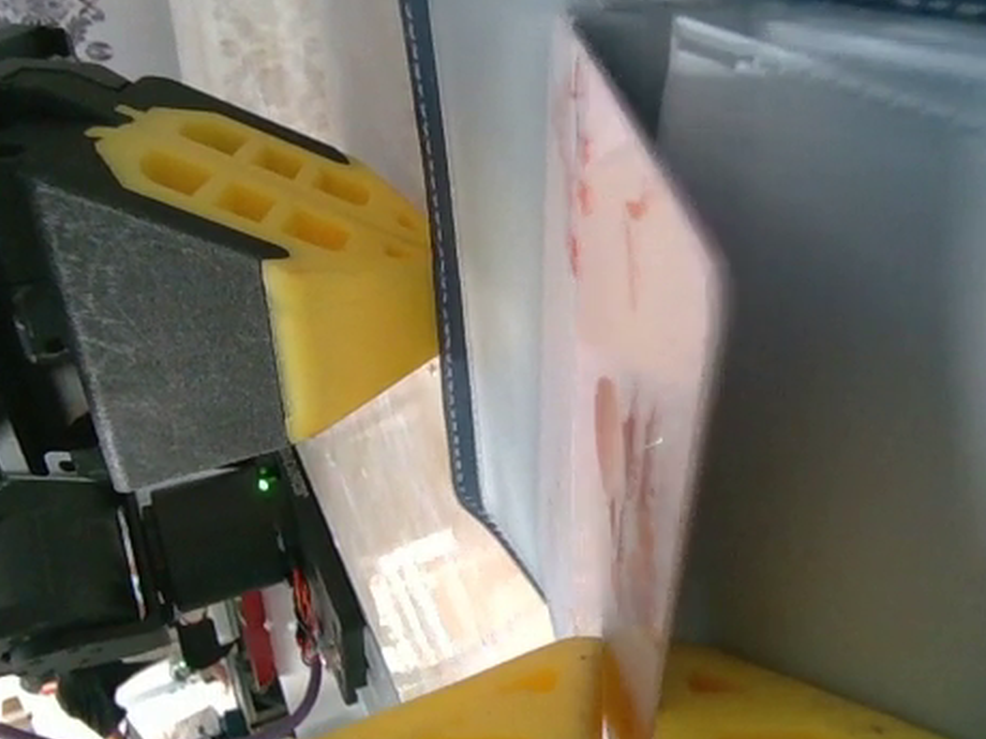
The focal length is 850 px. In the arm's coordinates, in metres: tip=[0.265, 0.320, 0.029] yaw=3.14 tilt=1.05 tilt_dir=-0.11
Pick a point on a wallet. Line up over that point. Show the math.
Wallet: pixel (978, 249)
Where the gripper would land: (719, 640)
Error right in the image ≈ 0.025 m
Error up in the image ≈ 0.051 m
Image right, in the arm's axes = (cos(yaw), sin(yaw)) = (cos(3.14), sin(3.14)) = (-1.000, 0.002)
Image up, in the arm's axes = (-sin(yaw), cos(yaw)) = (-0.002, -1.000)
Move = error right · image right + error up · image up = 0.025 · (-1.000, 0.002) + 0.051 · (-0.002, -1.000) = (-0.025, -0.051) m
Goal = tip + move = (0.265, 0.320) + (-0.025, -0.051) = (0.240, 0.269) m
Length of the move = √((-0.025)² + (-0.051)²) = 0.057 m
Lined up already (within 0.02 m)? 0.057 ≥ 0.02, so no
